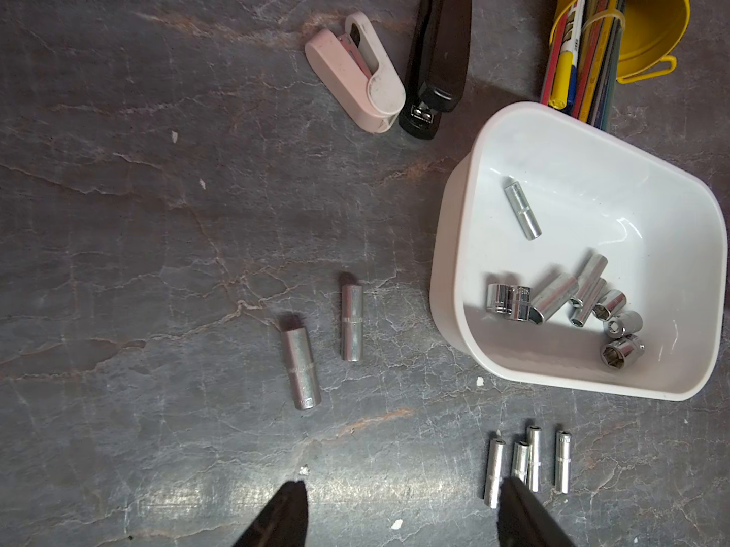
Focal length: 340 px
Q1. What is the forward (approach-axis) distance from the jaw tips to the black stapler at [440, 41]? [metres] Number only.
A1. 0.204

Q2. What is the forward (approach-axis) distance from the jaw tips to the slim socket at [515, 193]? [metres] Number only.
A2. 0.225

Q3. What is the forward (approach-axis) distance from the jaw tips to the short socket at [620, 353]? [metres] Number only.
A3. 0.191

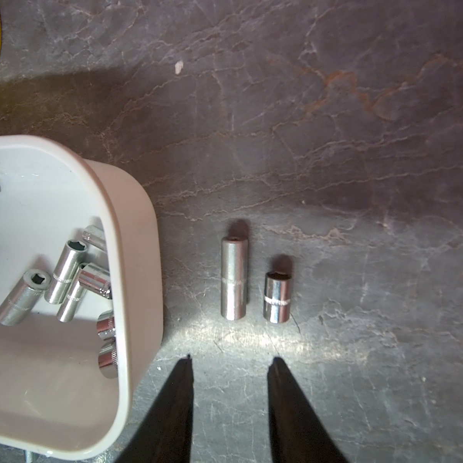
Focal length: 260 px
Q4. What is the forward (approach-axis) distance from the jaw tips to the short socket at [21, 299]? [metres] Number only.
A4. 0.093

Q5. What is the forward (approach-axis) distance from the jaw tips to the slim socket at [235, 245]? [metres] Number only.
A5. 0.075

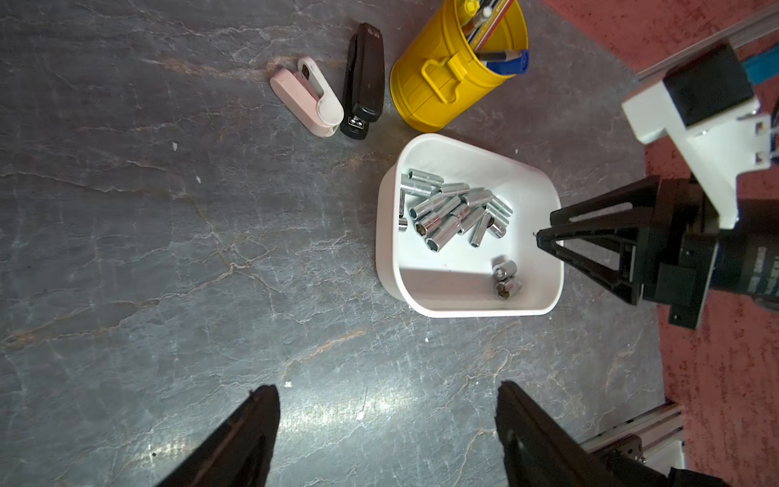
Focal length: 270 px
Q6. What is the forward (approach-axis) distance from the jaw tips to the white storage box at [444, 283]? [metres] Number only.
A6. 0.214

Q7. What is the forward (approach-axis) distance from the jaw tips to the small pink stapler at [304, 90]? [metres] Number only.
A7. 0.223

